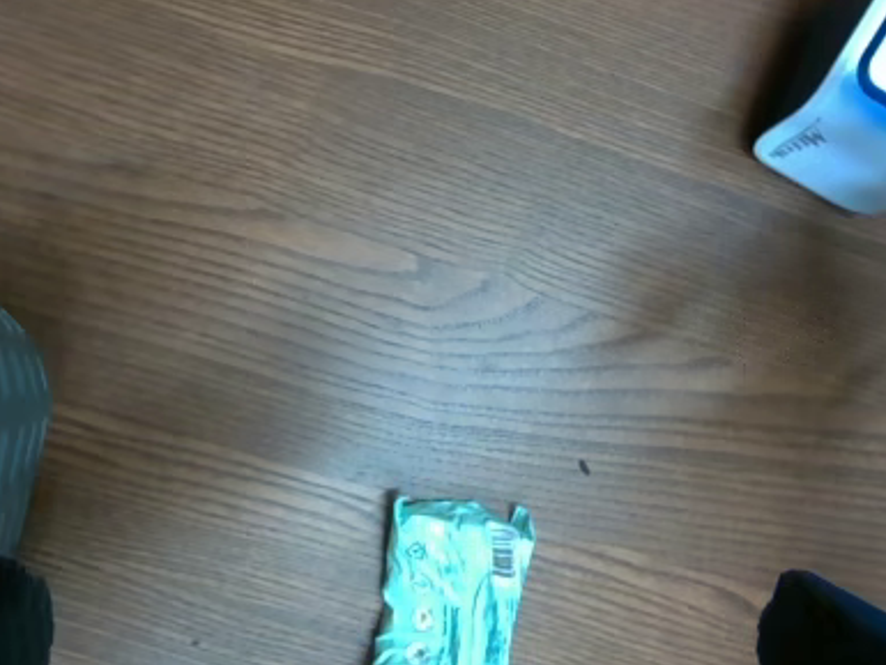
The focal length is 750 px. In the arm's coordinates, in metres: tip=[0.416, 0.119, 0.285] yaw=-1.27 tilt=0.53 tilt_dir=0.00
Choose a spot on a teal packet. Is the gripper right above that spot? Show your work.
Teal packet: pixel (456, 548)
Going straight down, the gripper lands at: (298, 433)
Offset right in the picture ≈ 0.077 m
Offset up in the picture ≈ -0.055 m
Picture right, in the arm's axes = (cos(yaw), sin(yaw)) = (cos(-1.27), sin(-1.27)) = (0.296, -0.955)
Picture up, in the arm's axes = (-sin(yaw), cos(yaw)) = (0.955, 0.296)
Move = offset right × picture right + offset up × picture up = 0.077 × (0.296, -0.955) + (-0.055) × (0.955, 0.296) = (-0.030, -0.090) m
Target = tip + move = (0.416, 0.119) + (-0.030, -0.090) = (0.386, 0.029) m
Distance to move = √((-0.030)² + (-0.090)²) = 0.095 m
Lined up (within 0.02 m)? 0.095 ≥ 0.02, so no
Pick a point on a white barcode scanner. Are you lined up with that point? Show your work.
White barcode scanner: pixel (871, 141)
Going straight down, the gripper lands at: (298, 433)
Offset right in the picture ≈ 0.277 m
Offset up in the picture ≈ 0.148 m
Picture right, in the arm's axes = (cos(yaw), sin(yaw)) = (cos(-1.27), sin(-1.27)) = (0.296, -0.955)
Picture up, in the arm's axes = (-sin(yaw), cos(yaw)) = (0.955, 0.296)
Move = offset right × picture right + offset up × picture up = 0.277 × (0.296, -0.955) + 0.148 × (0.955, 0.296) = (0.223, -0.221) m
Target = tip + move = (0.416, 0.119) + (0.223, -0.221) = (0.639, -0.102) m
Distance to move = √(0.223² + (-0.221)²) = 0.314 m
Lined up (within 0.02 m)? 0.314 ≥ 0.02, so no
